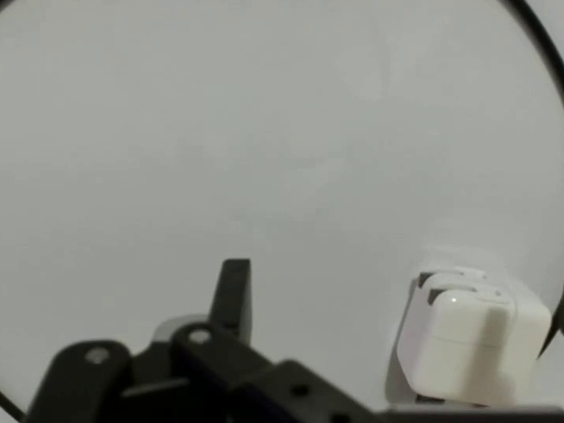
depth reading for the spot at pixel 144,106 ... 204 millimeters
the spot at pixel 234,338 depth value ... 116 millimeters
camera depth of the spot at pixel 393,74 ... 205 millimeters
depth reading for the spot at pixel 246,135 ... 209 millimeters
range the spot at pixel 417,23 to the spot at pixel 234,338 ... 136 millimeters
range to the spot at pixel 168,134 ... 208 millimeters
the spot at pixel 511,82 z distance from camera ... 208 millimeters
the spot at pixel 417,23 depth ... 199 millimeters
